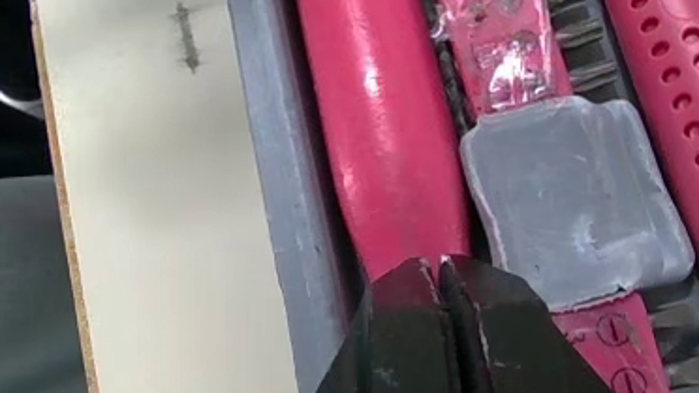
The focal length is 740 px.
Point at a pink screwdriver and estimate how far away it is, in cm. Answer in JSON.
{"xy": [371, 110], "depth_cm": 11.3}
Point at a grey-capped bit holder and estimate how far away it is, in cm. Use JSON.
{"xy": [570, 194], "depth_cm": 10.4}
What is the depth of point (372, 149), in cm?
11.1
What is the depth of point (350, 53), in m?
0.12
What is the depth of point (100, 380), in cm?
13.1
